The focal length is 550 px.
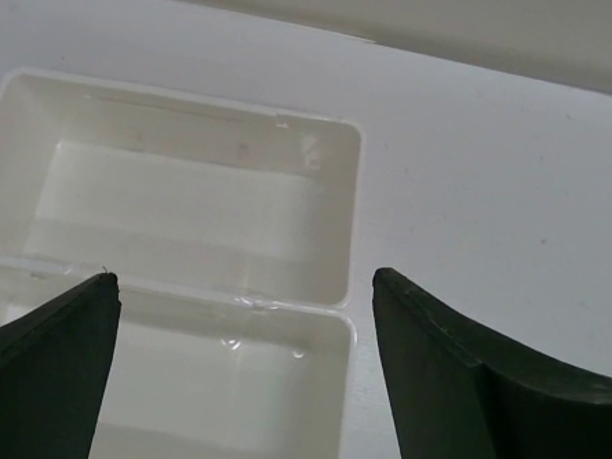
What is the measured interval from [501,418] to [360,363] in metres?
0.371

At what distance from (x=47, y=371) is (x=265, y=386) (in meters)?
0.330

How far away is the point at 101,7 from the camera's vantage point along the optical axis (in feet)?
1.670

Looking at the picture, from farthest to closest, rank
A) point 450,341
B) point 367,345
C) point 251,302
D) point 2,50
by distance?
1. point 2,50
2. point 367,345
3. point 251,302
4. point 450,341

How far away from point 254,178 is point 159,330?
0.149 metres

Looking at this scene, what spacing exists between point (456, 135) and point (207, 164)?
0.761 ft

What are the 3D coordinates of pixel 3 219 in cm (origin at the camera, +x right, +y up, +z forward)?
(-22.4, 0.7, 38.7)

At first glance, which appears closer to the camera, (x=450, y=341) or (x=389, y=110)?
(x=450, y=341)

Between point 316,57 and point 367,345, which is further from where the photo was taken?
point 316,57

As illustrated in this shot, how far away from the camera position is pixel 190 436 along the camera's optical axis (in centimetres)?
39.5

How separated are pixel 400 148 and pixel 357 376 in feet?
0.678

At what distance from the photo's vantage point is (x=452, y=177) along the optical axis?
1.636 ft

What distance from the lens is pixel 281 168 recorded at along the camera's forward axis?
46.6 centimetres

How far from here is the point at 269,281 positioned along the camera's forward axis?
1.449 feet

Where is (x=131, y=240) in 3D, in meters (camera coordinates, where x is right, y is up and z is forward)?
(-0.142, -0.009, 0.436)

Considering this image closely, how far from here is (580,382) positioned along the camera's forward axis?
75 millimetres

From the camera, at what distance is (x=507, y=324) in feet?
1.510

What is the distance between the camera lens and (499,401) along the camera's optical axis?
0.072m

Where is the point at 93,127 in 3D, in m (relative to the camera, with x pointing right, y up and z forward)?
(-0.174, 0.083, 0.431)

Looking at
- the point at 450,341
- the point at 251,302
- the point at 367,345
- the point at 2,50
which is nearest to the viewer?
the point at 450,341

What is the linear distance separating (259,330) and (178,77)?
0.248m

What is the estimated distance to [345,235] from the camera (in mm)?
389

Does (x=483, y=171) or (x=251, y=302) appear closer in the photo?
(x=251, y=302)
